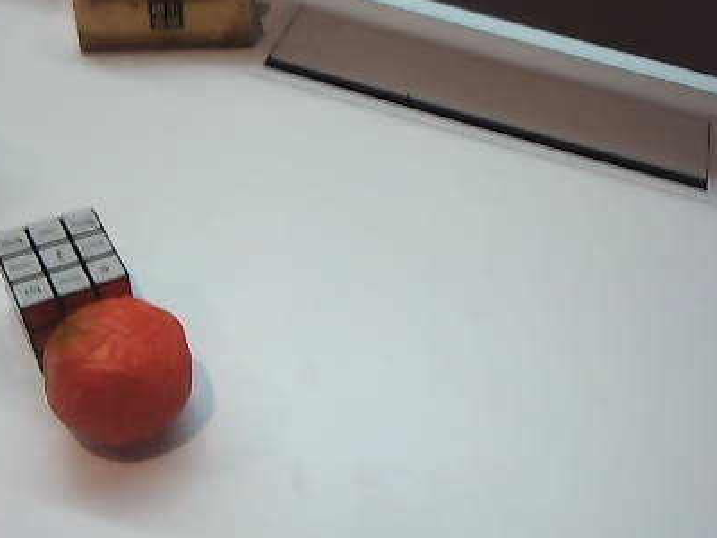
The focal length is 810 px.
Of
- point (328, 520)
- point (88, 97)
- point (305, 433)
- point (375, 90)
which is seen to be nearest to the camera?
point (328, 520)

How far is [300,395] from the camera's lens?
1.554 feet

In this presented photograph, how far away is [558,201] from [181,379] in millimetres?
328

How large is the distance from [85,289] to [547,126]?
401mm

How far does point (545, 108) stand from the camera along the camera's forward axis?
2.260ft

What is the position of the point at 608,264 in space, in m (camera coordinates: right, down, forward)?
(0.177, -0.003, 0.574)

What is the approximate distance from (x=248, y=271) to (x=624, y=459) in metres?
0.26

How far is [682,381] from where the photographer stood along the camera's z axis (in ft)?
1.67

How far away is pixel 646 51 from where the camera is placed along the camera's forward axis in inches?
27.98

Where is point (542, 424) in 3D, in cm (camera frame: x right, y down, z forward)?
(10.9, 9.2, 47.7)

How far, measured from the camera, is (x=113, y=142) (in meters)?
0.60

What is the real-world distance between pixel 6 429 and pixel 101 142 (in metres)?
0.24

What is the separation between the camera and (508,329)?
52.4 centimetres

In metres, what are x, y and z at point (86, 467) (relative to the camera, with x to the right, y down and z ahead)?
(-0.143, 0.105, 0.430)

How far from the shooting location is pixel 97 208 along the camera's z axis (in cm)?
55.7

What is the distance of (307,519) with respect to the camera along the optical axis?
42.1cm

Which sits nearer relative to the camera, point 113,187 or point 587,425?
point 587,425

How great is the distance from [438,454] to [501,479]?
38 millimetres

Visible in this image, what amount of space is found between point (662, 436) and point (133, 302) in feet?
1.03

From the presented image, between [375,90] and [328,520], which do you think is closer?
[328,520]

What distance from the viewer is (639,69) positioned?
73.6cm

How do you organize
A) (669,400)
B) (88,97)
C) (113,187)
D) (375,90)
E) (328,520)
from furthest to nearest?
(375,90), (88,97), (113,187), (669,400), (328,520)

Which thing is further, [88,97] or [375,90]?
[375,90]
